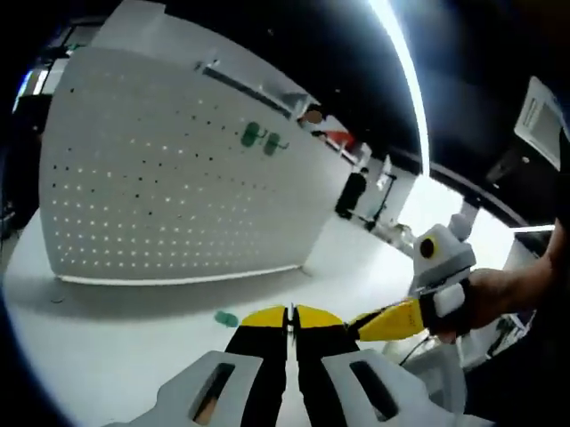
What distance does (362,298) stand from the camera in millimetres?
570

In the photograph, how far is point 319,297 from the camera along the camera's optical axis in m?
0.50

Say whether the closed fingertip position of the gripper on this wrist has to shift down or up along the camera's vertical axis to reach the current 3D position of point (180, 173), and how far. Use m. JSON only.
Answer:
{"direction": "up", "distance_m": 0.115}

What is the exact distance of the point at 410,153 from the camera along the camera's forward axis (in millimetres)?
3986

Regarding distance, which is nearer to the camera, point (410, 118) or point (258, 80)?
point (258, 80)

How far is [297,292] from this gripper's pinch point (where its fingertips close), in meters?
0.39

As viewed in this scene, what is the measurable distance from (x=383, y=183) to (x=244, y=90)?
2.15 meters

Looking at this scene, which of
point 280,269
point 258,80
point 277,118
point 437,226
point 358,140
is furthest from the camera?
point 358,140

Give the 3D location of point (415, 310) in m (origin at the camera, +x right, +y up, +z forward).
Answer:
(0.095, -0.069, 0.104)

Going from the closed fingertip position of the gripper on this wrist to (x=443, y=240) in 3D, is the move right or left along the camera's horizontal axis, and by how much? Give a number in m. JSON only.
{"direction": "right", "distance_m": 0.170}

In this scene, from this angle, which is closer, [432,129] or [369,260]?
[369,260]

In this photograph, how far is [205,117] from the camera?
0.23 m

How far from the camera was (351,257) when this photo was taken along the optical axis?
93.4 cm

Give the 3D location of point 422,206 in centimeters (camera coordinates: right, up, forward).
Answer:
(364.4, 28.4, 417.5)

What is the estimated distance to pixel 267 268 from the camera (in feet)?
1.68

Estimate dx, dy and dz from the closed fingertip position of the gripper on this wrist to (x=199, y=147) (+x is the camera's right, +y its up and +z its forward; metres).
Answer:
(-0.128, 0.155, 0.122)

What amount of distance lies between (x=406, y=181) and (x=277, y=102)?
4.28 meters

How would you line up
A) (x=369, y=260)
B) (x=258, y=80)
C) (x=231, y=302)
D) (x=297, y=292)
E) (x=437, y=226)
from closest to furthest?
1. (x=437, y=226)
2. (x=231, y=302)
3. (x=297, y=292)
4. (x=369, y=260)
5. (x=258, y=80)

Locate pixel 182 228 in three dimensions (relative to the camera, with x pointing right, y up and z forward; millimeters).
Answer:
(-181, -19, 289)

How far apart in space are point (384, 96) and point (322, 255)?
10.394 ft

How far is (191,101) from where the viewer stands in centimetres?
20.2

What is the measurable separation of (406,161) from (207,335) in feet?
19.27

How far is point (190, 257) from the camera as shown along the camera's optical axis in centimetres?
32.5

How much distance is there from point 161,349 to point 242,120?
0.38 m

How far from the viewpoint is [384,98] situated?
250.4 centimetres

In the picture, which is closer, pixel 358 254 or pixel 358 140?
pixel 358 254

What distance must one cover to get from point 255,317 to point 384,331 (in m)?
0.09
